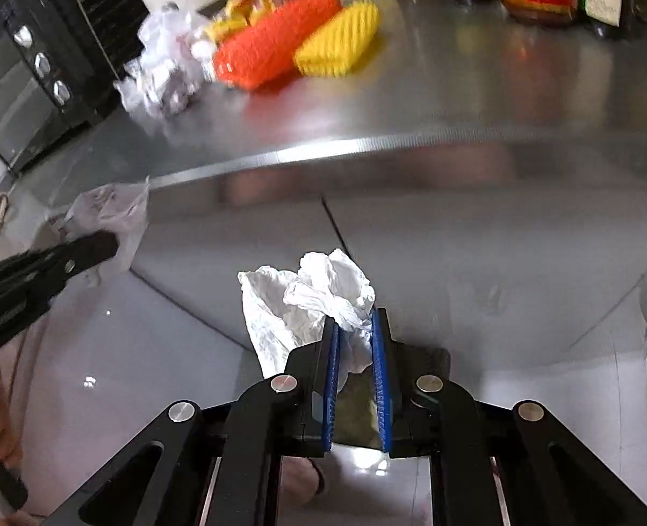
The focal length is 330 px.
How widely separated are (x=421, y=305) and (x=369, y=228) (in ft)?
0.575

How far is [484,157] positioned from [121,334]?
535 millimetres

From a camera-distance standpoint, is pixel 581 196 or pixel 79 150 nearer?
pixel 581 196

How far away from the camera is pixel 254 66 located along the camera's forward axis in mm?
216

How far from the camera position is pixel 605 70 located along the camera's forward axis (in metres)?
0.149

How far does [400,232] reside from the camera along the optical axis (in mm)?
280

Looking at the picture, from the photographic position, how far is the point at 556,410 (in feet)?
2.112

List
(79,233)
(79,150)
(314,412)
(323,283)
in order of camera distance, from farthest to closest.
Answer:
1. (79,150)
2. (79,233)
3. (323,283)
4. (314,412)

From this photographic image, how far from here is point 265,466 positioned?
52 mm

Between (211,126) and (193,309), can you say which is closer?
(211,126)

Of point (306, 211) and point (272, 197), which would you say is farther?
point (306, 211)

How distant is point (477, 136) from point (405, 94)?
0.205 ft

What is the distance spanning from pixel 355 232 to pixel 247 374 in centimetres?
63.4

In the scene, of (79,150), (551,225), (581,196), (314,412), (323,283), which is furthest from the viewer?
(79,150)

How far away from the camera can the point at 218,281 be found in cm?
44.7

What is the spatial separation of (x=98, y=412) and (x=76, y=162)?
369mm

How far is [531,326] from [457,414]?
0.489 metres

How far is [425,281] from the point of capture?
13.86 inches

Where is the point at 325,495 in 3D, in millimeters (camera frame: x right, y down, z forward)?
(-8, 646, 753)

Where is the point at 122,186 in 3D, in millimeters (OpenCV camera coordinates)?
(-133, -47, 185)

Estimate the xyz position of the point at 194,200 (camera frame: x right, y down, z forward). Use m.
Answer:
(-0.099, -0.045, 0.235)

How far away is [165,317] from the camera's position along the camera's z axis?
553mm

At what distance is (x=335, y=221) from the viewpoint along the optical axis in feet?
0.928
